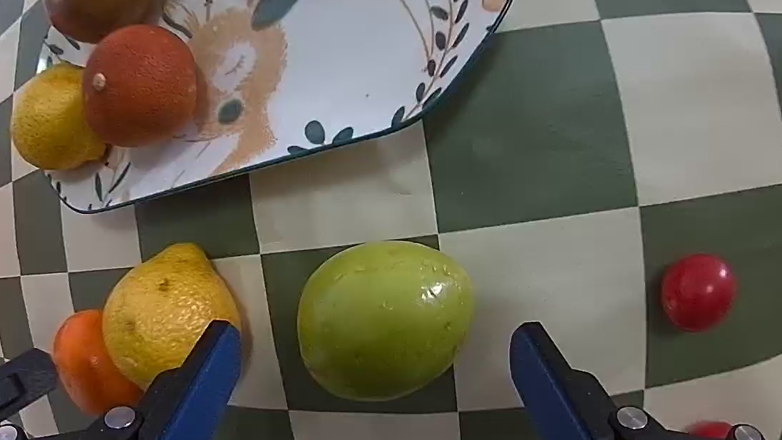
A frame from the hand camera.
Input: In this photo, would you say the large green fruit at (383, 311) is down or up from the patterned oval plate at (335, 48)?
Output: down
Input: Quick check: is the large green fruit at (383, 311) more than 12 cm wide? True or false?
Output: False.
